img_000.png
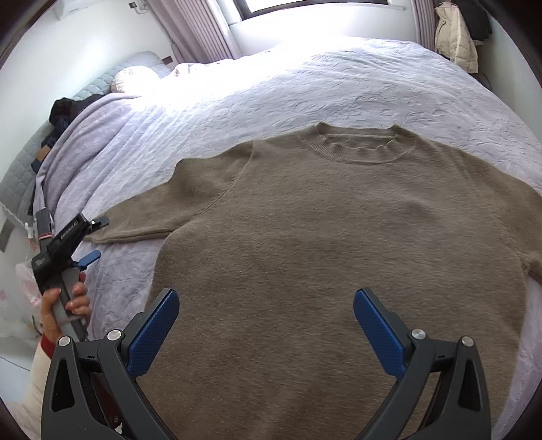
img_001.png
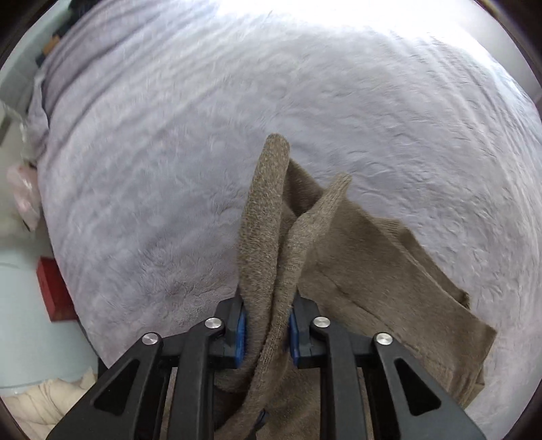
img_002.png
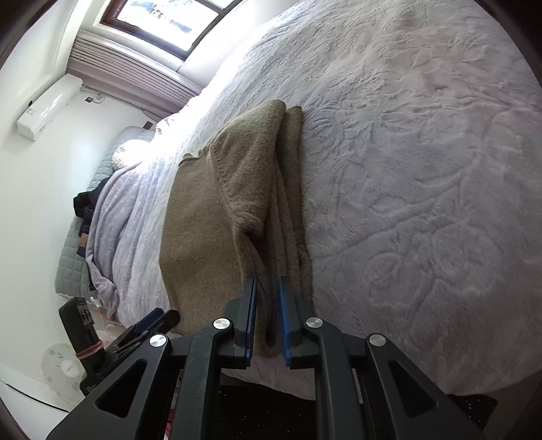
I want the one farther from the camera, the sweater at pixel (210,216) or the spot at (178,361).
The sweater at pixel (210,216) lies farther out.
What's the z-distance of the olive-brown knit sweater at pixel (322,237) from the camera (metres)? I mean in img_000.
That's 0.189 m.
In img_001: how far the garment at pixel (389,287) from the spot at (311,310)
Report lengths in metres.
It's about 0.121 m.
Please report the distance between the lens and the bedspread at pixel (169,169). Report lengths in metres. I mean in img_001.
It's about 0.249 m away.
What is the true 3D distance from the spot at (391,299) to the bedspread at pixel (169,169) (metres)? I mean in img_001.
About 0.300 m.
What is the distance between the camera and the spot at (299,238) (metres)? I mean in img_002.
Roughly 0.141 m from the viewpoint.
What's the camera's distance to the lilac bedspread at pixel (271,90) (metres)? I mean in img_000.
Close to 0.486 m.
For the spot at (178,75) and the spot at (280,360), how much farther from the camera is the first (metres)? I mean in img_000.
Roughly 0.923 m.
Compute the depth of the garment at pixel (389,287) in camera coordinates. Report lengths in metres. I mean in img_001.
The camera is 0.170 m from the garment at pixel (389,287).
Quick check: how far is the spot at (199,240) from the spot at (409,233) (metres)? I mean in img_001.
I get 0.222 m.
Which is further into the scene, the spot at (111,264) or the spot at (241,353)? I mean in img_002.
The more distant is the spot at (111,264).
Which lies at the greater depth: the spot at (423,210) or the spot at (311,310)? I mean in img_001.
That would be the spot at (423,210).
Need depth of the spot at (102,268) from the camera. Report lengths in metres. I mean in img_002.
Maybe 0.801 m.
